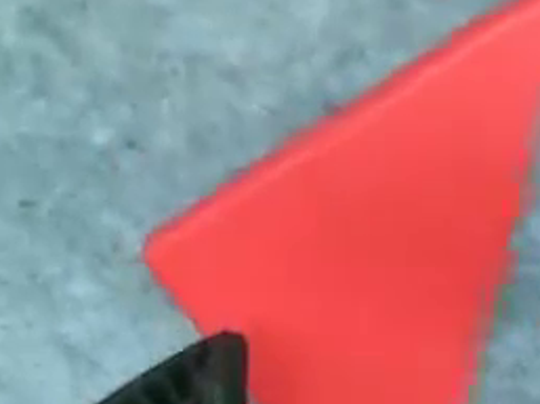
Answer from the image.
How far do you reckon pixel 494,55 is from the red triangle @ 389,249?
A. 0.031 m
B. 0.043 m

A

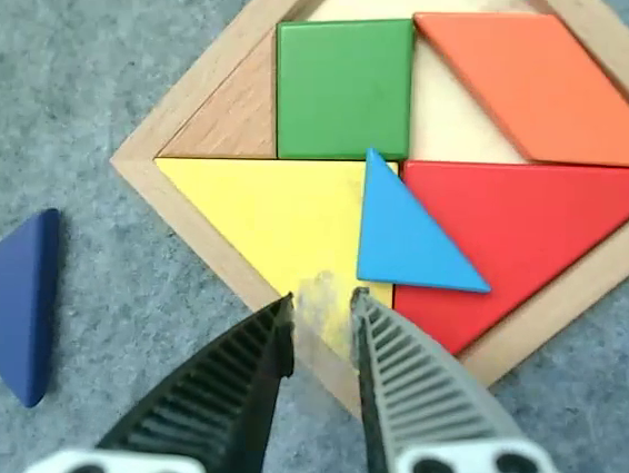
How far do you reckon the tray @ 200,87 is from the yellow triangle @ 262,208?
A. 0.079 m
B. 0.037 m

B

